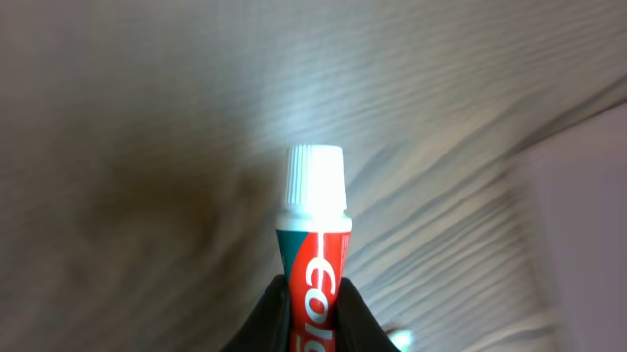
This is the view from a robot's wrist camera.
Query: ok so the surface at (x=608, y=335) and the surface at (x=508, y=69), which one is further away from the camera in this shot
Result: the surface at (x=608, y=335)
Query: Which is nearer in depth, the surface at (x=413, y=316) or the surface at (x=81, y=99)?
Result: the surface at (x=81, y=99)
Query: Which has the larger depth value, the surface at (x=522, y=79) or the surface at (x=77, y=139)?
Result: the surface at (x=522, y=79)
